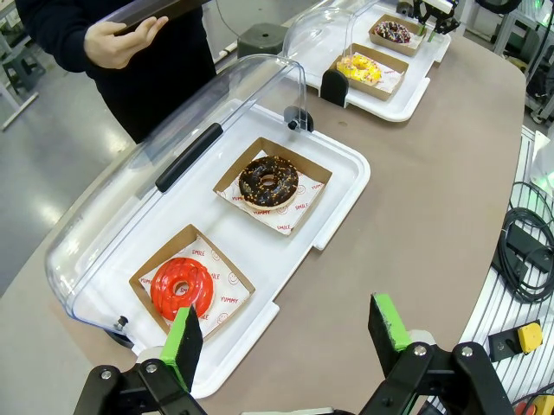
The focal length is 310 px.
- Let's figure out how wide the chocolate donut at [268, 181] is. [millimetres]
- Around 91mm, I'd say.
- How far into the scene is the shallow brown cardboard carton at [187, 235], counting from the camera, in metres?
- Roughly 0.455m.
